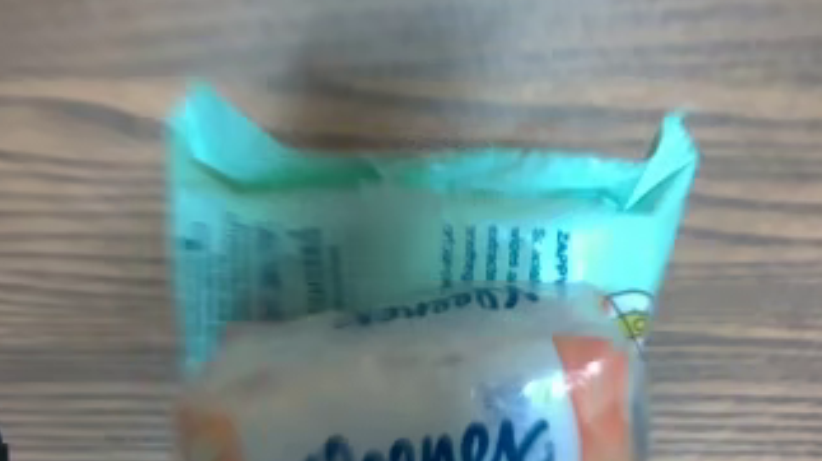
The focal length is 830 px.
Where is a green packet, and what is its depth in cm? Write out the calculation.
Pixel: (314, 233)
Opposite edges: (174, 227), (678, 227)
Span in pixels = 678 − 174 = 504 px
Actual span ≈ 7.1 cm
Distance from the camera = focal length × actual span ÷ span in pixels = 830 × 7.1 ÷ 504 = 11.7 cm
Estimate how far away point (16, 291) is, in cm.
22.2
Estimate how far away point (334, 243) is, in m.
0.11
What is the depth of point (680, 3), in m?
0.22
